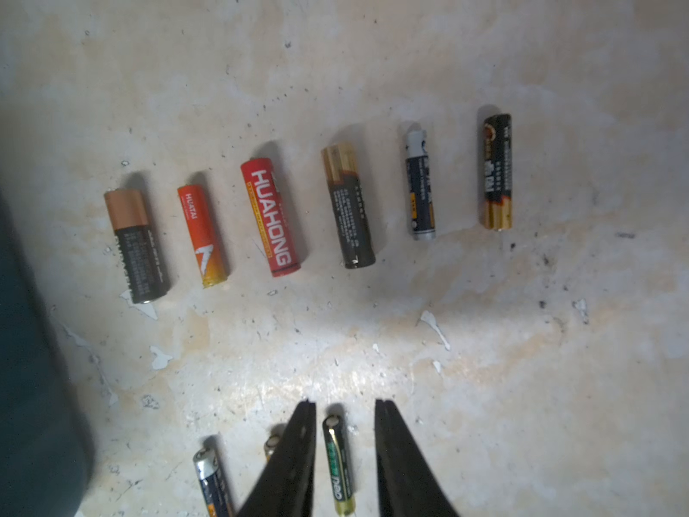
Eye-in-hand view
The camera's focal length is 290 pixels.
Seen from the camera, the point at (36, 416) lies at a depth of 13 cm.
The depth of the point at (282, 311) is 14 cm.
From the point at (103, 170) to the point at (338, 190) it is 11 cm.
Measured from the camera, the point at (619, 381) is 14 cm away.
The camera depth at the point at (329, 48) is 12 cm.
The point at (103, 170) is at a depth of 13 cm.
